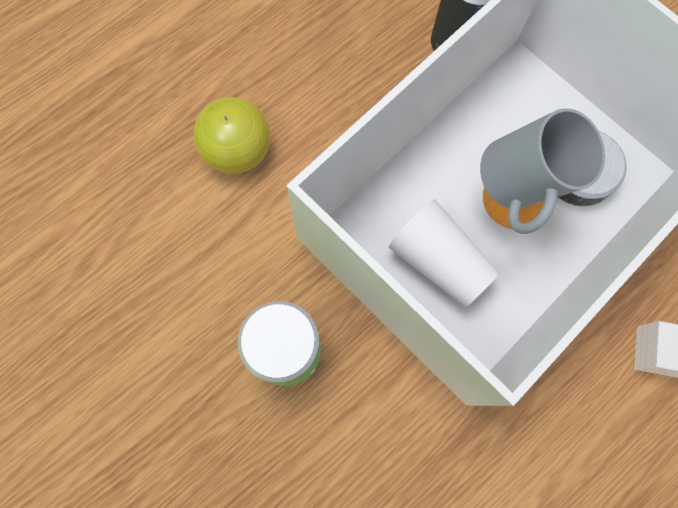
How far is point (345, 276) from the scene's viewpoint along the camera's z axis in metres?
0.619

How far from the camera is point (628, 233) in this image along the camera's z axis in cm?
62.1

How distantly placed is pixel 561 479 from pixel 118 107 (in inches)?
25.66

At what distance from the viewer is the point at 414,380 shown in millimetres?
639

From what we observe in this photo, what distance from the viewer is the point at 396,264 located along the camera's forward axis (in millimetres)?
667

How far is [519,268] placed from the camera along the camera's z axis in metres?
0.668

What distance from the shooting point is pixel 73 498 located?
606mm

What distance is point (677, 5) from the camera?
0.759 m

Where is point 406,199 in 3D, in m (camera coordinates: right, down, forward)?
(0.078, -0.064, 0.687)

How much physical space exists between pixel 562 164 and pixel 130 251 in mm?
470

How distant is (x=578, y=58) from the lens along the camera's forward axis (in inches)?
26.94

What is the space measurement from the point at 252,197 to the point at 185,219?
0.081 m

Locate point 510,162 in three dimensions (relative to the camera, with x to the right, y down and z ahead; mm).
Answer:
(157, -84, 543)

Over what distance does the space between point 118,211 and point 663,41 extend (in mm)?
602

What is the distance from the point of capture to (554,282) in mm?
664

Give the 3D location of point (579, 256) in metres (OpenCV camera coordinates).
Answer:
(0.273, 0.003, 0.672)

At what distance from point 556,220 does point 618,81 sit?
6.61 inches

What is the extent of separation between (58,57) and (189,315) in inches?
14.40
